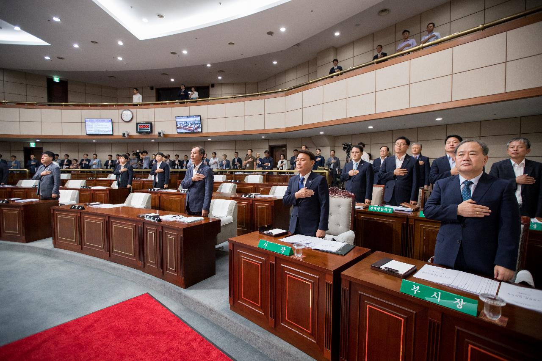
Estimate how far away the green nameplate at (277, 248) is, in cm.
180.6
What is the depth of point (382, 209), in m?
2.971
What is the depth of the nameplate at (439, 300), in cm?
110.9
